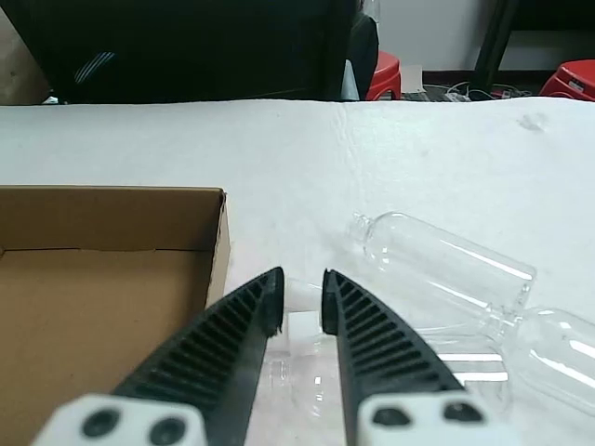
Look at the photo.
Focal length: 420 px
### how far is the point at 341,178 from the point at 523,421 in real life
roughly 8.5 in

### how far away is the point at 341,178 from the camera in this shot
roughly 14.2 in

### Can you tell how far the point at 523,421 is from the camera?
roughly 8.4 in

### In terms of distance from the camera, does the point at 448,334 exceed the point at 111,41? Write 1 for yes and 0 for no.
0

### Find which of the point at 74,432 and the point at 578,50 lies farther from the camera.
the point at 578,50

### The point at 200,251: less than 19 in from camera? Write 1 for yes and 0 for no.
1

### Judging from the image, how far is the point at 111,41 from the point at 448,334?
roughly 20.9 in

